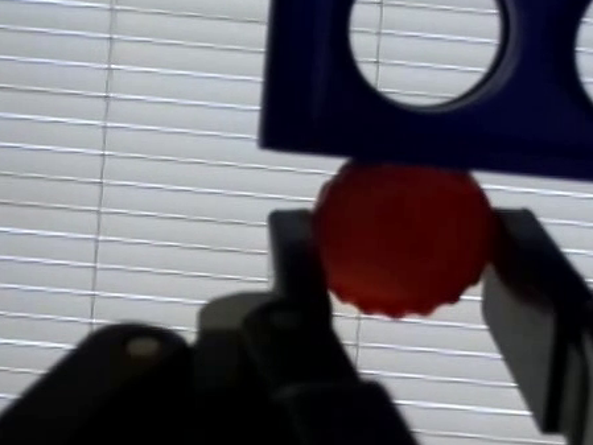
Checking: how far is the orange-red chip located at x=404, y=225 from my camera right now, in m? 0.158 metres
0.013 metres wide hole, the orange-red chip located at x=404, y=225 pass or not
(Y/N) N
